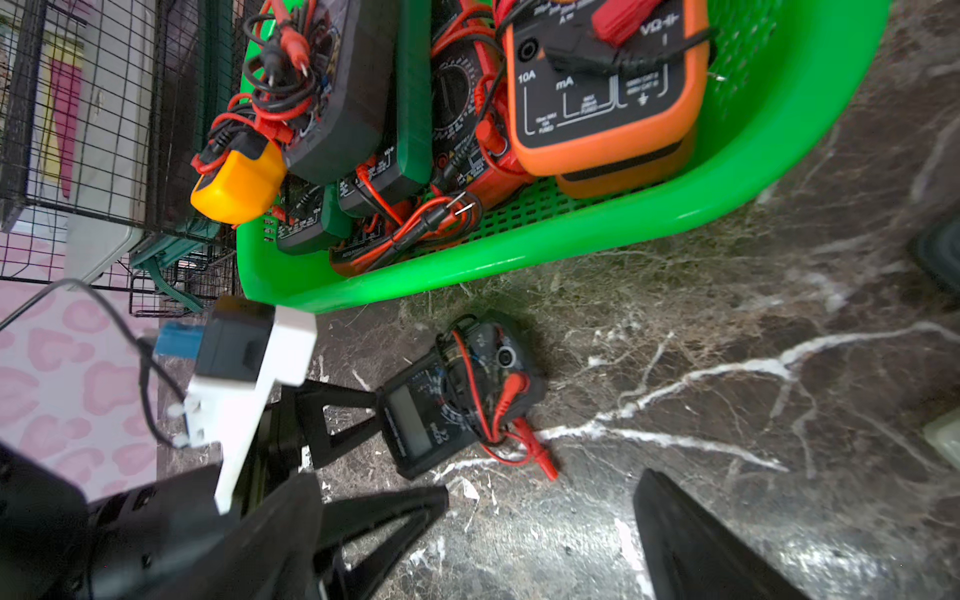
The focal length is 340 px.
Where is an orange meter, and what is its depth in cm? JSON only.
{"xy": [605, 105], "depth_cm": 13.1}
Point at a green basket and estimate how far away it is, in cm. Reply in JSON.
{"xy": [798, 48], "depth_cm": 10.4}
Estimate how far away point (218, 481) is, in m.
0.165
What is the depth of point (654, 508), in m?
0.086
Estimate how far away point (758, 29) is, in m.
0.134
